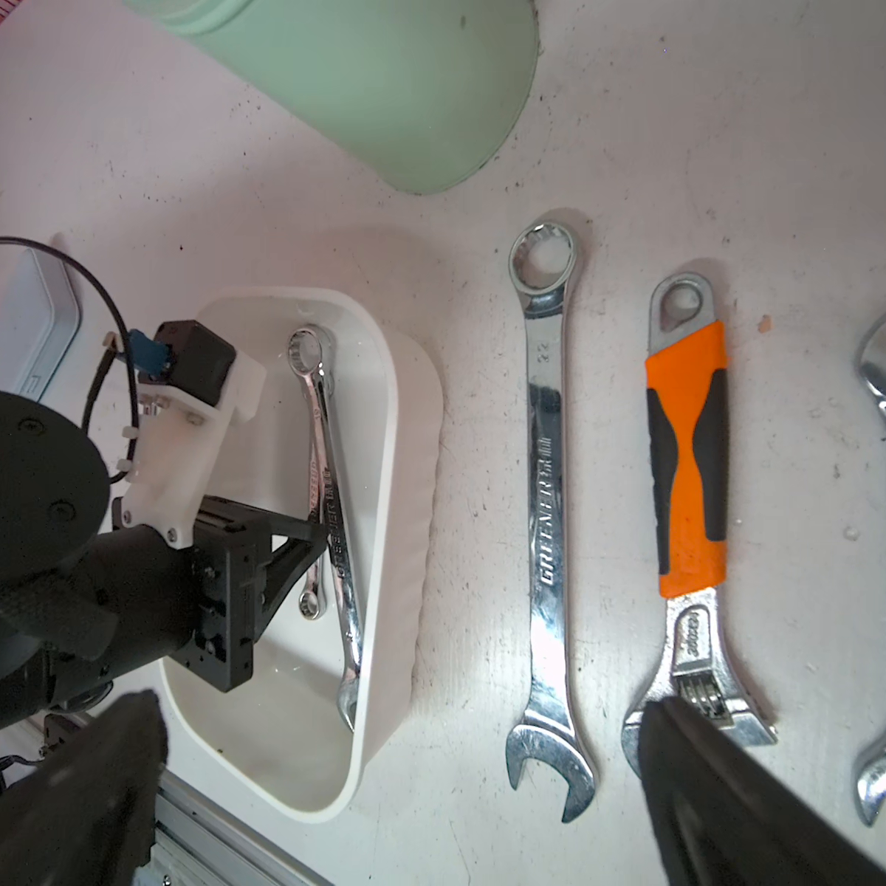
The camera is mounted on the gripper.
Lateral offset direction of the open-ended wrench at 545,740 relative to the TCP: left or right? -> right
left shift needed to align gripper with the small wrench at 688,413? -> no
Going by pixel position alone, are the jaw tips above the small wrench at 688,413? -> no
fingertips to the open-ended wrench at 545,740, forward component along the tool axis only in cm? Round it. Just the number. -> 9
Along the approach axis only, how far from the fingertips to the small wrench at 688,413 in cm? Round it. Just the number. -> 12
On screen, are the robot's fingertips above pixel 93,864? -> yes
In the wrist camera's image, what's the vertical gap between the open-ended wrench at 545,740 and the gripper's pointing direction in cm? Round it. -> down: 14
